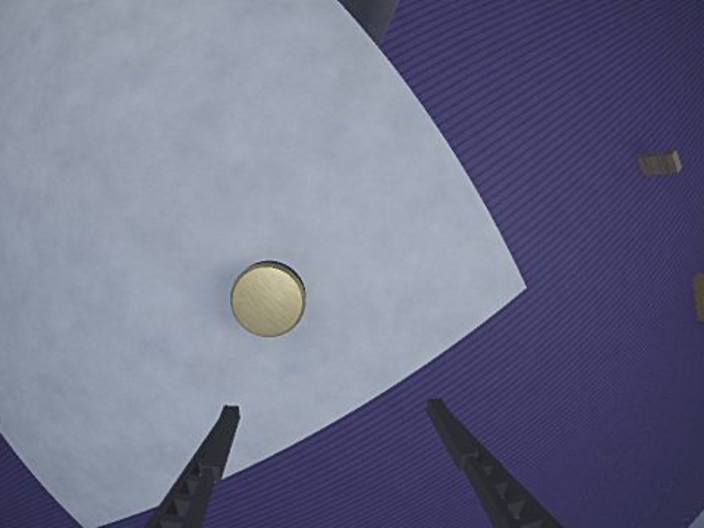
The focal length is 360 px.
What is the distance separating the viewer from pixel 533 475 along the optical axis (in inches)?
50.15

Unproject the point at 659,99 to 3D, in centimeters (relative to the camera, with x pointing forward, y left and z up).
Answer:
(114.4, -148.0, 75.6)

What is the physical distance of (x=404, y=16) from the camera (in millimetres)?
977

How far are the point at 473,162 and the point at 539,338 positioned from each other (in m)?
0.661

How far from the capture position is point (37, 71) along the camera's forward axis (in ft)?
1.087

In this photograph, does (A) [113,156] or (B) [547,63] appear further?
(B) [547,63]

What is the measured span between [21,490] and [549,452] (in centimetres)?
256.1

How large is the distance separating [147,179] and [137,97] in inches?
4.45

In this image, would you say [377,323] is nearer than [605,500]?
Yes

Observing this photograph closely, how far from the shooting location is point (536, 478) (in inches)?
50.40

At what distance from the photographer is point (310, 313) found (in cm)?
42.7

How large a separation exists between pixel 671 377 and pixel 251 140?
221.9cm

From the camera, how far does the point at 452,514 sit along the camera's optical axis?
124.4cm

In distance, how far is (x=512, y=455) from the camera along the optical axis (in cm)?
123.5

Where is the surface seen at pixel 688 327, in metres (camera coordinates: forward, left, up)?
(1.324, -1.827, -0.331)

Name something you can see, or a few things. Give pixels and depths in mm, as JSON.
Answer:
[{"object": "can", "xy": [269, 298], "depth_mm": 384}]

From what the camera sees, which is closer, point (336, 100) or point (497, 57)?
point (336, 100)

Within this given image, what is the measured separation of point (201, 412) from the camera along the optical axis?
42.6 cm
